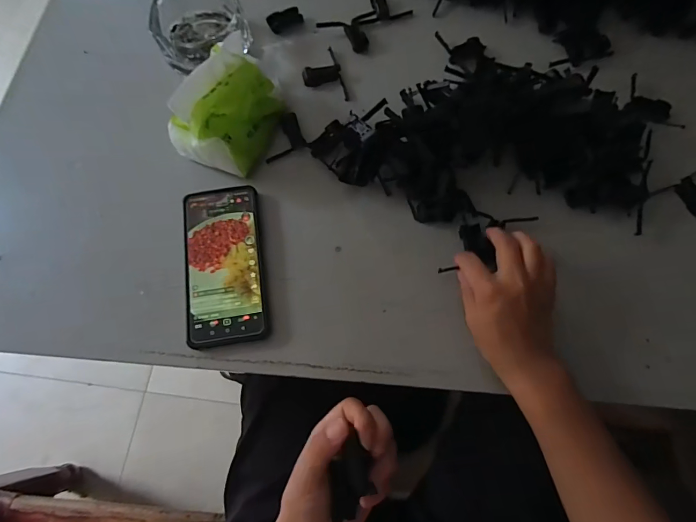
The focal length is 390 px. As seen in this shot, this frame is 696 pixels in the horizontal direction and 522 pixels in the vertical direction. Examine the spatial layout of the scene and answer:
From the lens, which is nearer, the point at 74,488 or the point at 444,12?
the point at 444,12

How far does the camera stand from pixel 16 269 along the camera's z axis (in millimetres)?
407

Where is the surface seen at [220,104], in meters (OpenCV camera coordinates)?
(-0.126, -0.155, 0.385)

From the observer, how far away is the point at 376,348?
0.39 meters

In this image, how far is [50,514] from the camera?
557 millimetres

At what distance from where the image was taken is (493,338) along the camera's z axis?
1.149 feet

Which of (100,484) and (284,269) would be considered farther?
(100,484)

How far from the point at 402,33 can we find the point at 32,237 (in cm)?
51.5

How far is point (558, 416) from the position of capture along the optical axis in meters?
0.32

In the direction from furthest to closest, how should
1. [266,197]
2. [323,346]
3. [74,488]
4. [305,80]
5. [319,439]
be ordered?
[74,488]
[305,80]
[266,197]
[323,346]
[319,439]

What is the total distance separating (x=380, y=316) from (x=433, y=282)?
0.07 m

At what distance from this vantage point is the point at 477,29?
524mm

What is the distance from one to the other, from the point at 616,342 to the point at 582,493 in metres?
0.16

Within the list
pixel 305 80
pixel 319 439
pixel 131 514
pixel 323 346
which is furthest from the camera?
pixel 131 514

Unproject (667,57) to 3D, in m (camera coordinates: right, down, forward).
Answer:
(0.418, -0.266, 0.508)

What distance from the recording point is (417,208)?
0.43 m

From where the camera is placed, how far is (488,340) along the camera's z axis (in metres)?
0.36

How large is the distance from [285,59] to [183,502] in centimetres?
89.8

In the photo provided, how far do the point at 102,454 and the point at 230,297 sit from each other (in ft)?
2.60

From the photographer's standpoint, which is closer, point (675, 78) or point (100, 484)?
point (675, 78)

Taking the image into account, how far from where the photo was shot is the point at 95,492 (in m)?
0.84

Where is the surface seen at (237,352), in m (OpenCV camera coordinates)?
(-0.109, 0.091, 0.384)

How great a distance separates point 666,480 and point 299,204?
2.400 feet
